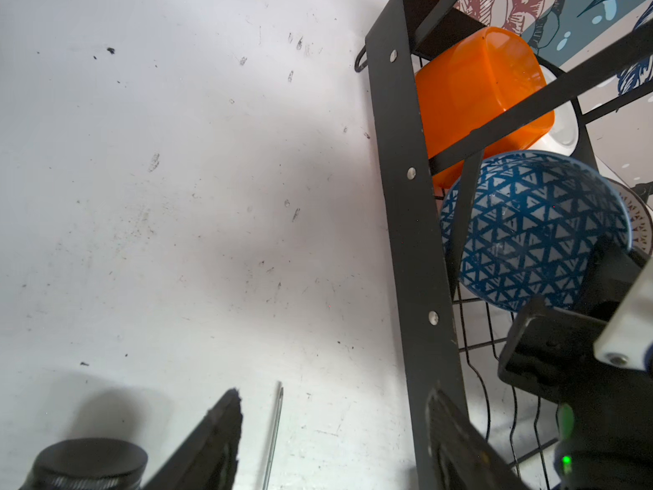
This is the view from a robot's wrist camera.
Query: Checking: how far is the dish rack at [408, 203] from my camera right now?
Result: 20.5 cm
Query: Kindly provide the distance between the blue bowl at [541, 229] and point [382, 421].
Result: 18.1 cm
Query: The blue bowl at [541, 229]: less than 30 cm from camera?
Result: yes
